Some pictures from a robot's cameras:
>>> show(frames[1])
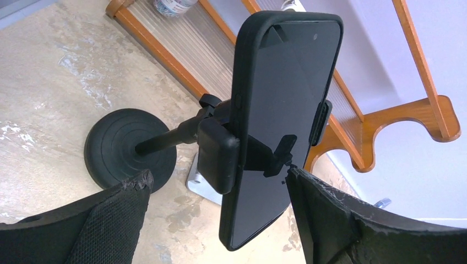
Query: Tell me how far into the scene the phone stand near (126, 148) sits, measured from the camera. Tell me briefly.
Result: Its depth is about 278mm.
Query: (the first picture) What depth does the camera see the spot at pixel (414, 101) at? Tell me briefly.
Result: Roughly 477mm.
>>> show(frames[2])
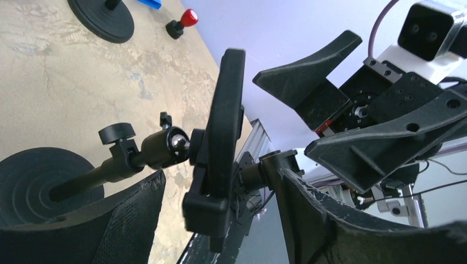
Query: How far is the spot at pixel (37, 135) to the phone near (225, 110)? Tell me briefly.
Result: About 281mm apart.
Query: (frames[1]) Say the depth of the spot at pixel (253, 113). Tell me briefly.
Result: 107mm, roughly.
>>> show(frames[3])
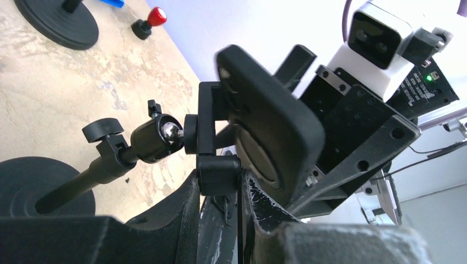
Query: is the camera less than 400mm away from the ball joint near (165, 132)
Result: Yes
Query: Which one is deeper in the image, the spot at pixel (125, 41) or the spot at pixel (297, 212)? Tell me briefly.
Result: The spot at pixel (125, 41).
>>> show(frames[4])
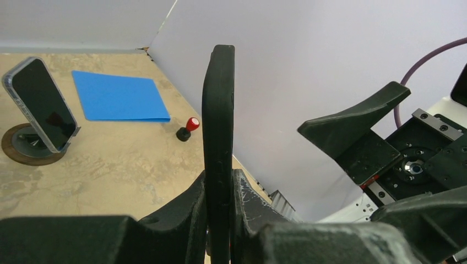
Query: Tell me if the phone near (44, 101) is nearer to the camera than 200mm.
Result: No
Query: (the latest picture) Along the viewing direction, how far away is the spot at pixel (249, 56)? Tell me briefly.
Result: Maybe 762mm.
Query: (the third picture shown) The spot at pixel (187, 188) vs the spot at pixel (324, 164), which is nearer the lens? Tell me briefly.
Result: That would be the spot at pixel (187, 188).
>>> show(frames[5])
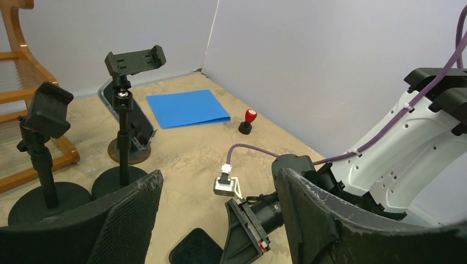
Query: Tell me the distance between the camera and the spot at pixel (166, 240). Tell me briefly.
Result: It's 425mm away.
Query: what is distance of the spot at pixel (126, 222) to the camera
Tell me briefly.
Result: Estimated at 90mm.
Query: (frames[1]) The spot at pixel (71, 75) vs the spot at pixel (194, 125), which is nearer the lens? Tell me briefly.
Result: The spot at pixel (194, 125) is nearer.
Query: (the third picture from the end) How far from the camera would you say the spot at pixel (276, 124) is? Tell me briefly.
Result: 109mm from the camera.
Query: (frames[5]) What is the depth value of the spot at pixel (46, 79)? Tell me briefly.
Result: Around 398mm.
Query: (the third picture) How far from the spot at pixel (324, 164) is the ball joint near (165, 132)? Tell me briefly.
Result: I get 144mm.
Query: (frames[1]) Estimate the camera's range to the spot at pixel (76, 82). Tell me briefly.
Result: 271mm from the camera.
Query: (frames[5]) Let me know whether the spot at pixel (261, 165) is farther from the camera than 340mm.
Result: Yes
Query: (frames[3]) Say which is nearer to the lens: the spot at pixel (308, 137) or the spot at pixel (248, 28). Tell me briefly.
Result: The spot at pixel (308, 137).
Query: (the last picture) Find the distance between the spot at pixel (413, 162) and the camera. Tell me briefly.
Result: About 367mm from the camera.
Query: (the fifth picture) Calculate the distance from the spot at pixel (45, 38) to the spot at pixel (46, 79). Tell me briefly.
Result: The distance is about 194mm.
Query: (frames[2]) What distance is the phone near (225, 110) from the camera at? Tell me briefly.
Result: 98mm, roughly.
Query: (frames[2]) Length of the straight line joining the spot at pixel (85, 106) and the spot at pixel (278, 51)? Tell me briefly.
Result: Roughly 552mm.
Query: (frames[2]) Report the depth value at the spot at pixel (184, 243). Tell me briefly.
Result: Its depth is about 389mm.
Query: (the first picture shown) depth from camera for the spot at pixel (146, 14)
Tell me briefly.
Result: Its depth is about 360mm.
